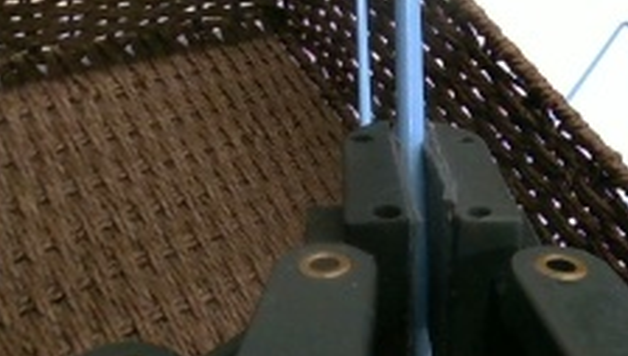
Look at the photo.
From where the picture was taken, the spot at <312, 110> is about 37 cm away.
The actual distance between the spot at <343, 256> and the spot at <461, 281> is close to 2 cm.
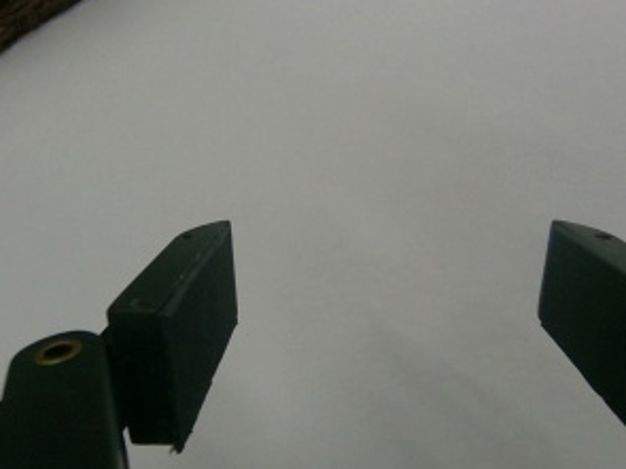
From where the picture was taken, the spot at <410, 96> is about 22 cm away.
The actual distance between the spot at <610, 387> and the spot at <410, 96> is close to 17 cm.
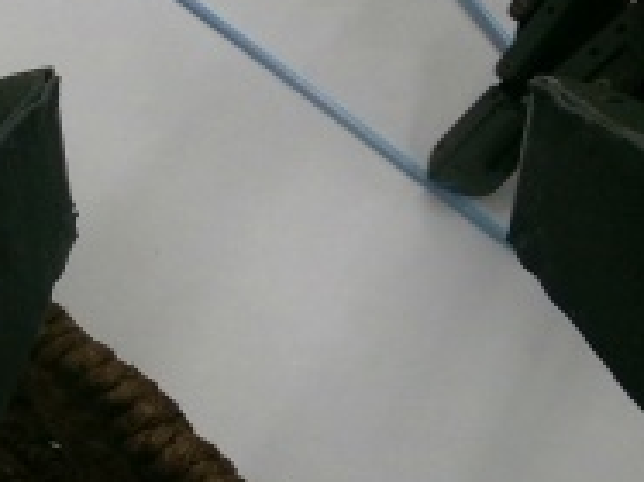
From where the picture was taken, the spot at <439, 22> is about 33 cm away.
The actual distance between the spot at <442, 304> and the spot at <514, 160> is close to 6 cm.
